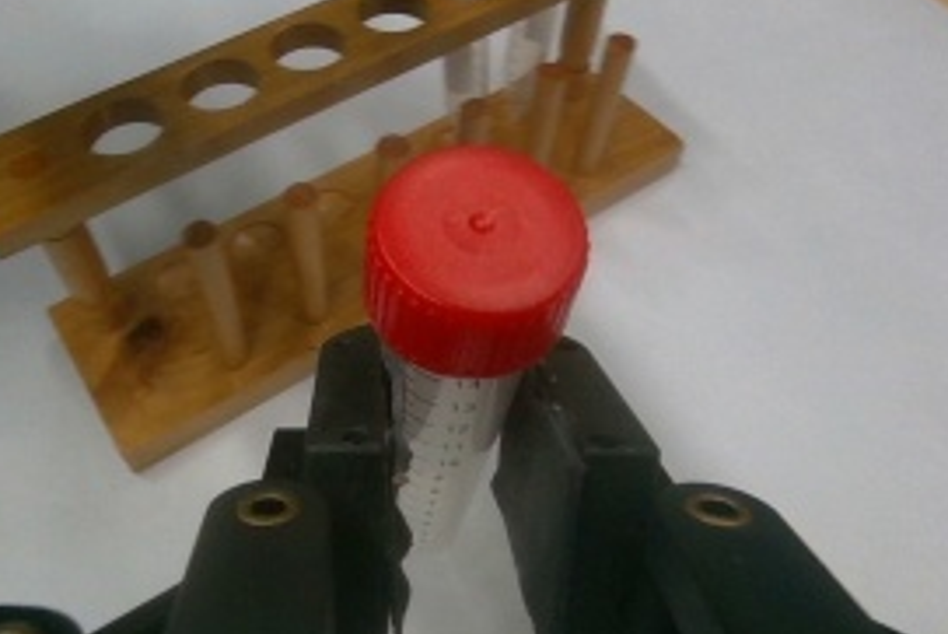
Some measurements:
- Who's farther from the camera here, the wooden test-tube rack or the red cap? Answer in a sentence.
- The wooden test-tube rack lies farther out.
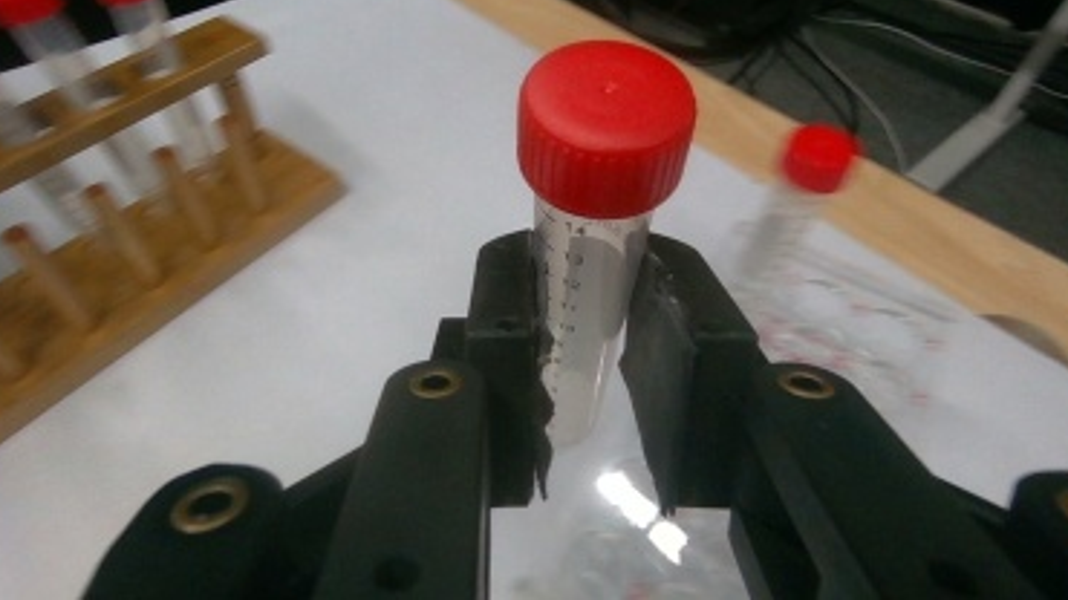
- Who's farther from the camera here, the wooden test-tube rack or the red screw cap at (x=821, y=148)? Answer in a sentence.
- The wooden test-tube rack lies farther out.
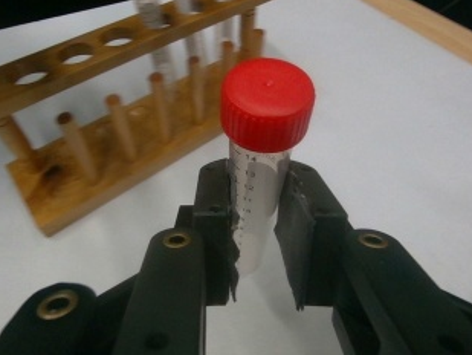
- Who's farther from the camera here, the red cap or the wooden test-tube rack? Answer in a sentence.
- The wooden test-tube rack lies farther out.
